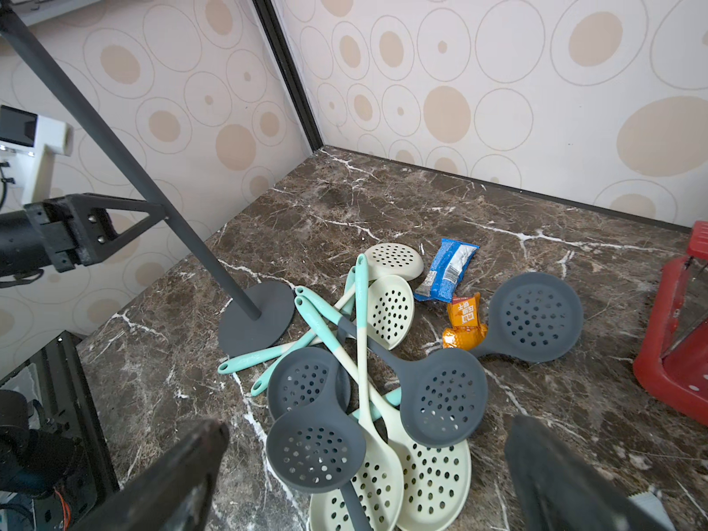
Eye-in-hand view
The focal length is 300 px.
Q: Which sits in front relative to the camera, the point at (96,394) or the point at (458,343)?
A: the point at (458,343)
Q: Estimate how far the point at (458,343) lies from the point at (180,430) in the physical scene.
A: roughly 0.399 m
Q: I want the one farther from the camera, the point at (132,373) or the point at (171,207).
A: the point at (132,373)
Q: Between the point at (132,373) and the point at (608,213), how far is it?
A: roughly 0.814 m
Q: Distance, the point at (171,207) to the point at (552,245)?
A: roughly 0.530 m
